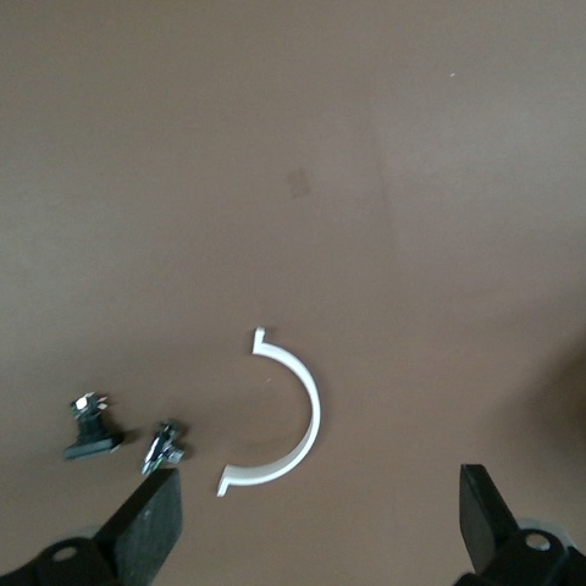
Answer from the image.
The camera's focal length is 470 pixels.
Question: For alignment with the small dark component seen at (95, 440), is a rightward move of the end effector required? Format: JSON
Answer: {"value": false}

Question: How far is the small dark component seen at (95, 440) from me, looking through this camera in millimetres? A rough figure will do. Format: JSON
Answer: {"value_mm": 506}

